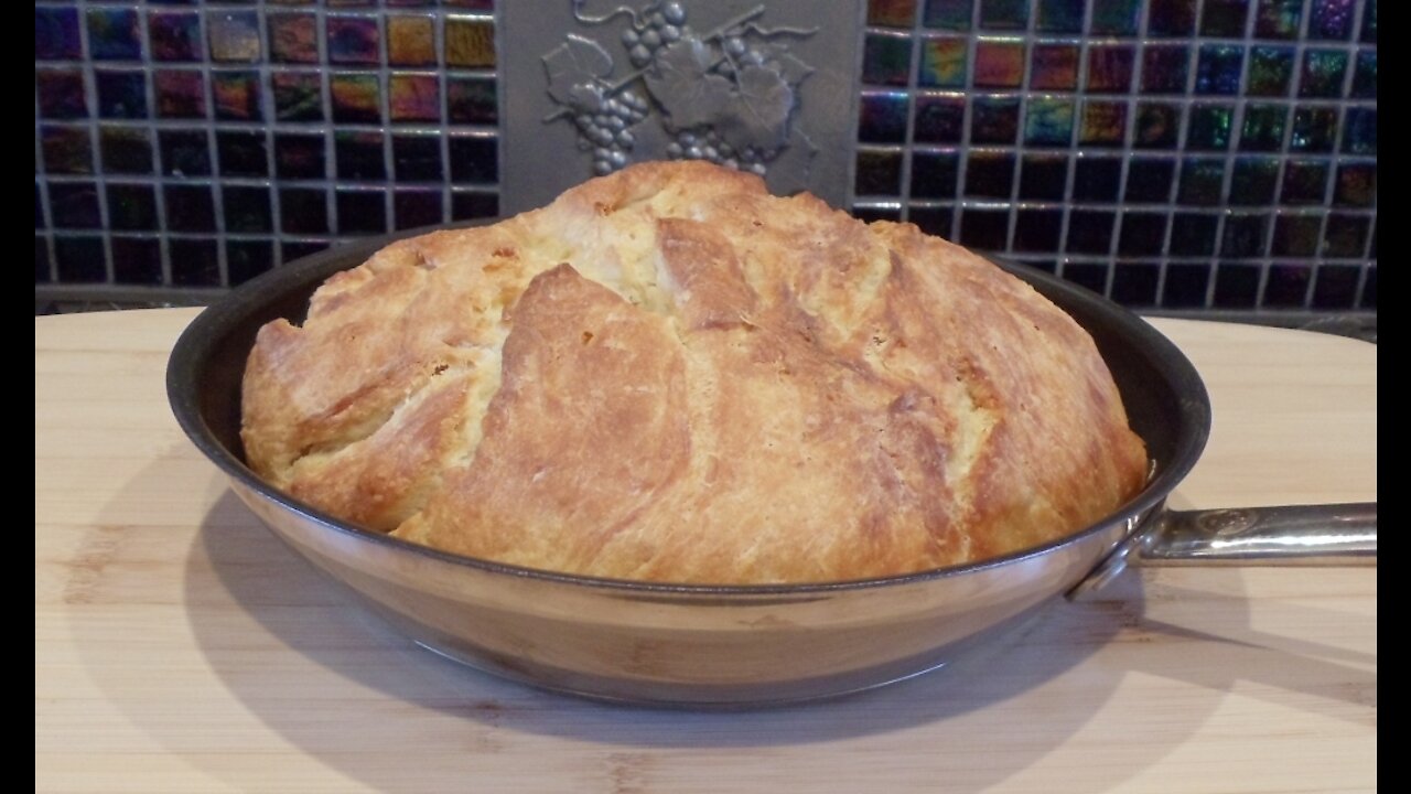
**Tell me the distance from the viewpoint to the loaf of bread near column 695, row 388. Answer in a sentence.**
Relative to the camera, the loaf of bread near column 695, row 388 sits at a depth of 52.7 centimeters.

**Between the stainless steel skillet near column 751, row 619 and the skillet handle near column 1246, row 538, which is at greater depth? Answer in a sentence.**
For the stainless steel skillet near column 751, row 619 versus the skillet handle near column 1246, row 538, the deeper object is the skillet handle.

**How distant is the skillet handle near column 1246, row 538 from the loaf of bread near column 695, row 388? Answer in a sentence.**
From the loaf of bread near column 695, row 388 to the skillet handle near column 1246, row 538 it is 16.4 centimeters.

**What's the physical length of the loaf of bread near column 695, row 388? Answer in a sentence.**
Lengthwise, the loaf of bread near column 695, row 388 comes in at around 25.0 centimeters.

